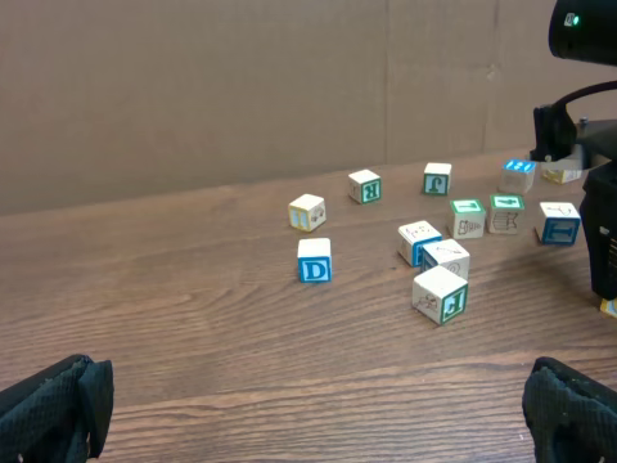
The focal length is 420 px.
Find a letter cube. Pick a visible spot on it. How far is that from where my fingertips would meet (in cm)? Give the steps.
Where the fingertips would meet: pixel (297, 380), depth ≈ 9.5 cm
Letter cube: pixel (438, 287), depth ≈ 32.8 cm
Ahead = object depth - fingertip depth = 32.8 - 9.5 = 23.3 cm
Right of the fingertips ≈ 10.8 cm
Down from the fingertips ≈ 1.0 cm
Distance = √(ahead² + right² + down²) = √(23.3² + 10.8² + 1.0²) = 25.7 cm
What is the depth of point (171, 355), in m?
0.335
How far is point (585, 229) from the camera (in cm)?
29.7
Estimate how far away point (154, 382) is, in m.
0.312
